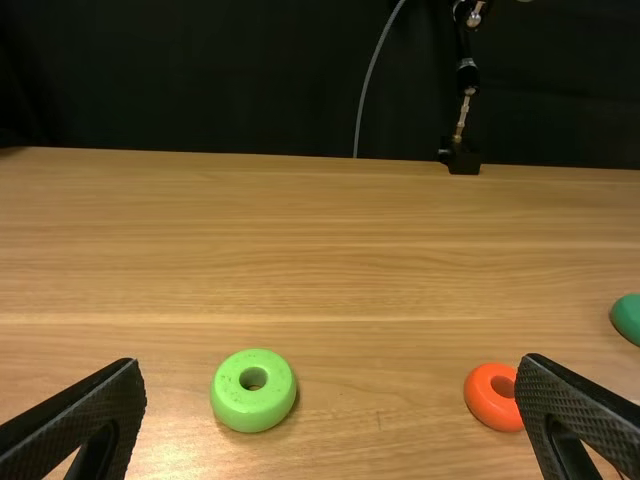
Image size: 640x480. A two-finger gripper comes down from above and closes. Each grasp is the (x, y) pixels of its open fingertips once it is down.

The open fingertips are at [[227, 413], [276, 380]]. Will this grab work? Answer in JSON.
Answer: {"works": false, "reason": "too_narrow"}

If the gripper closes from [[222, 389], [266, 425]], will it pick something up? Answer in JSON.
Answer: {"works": false, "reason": "too_narrow"}

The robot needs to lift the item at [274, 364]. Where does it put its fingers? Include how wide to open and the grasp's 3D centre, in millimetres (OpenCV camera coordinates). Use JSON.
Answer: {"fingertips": [[192, 403], [312, 390]], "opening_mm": 74, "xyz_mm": [-43, 99, 243]}

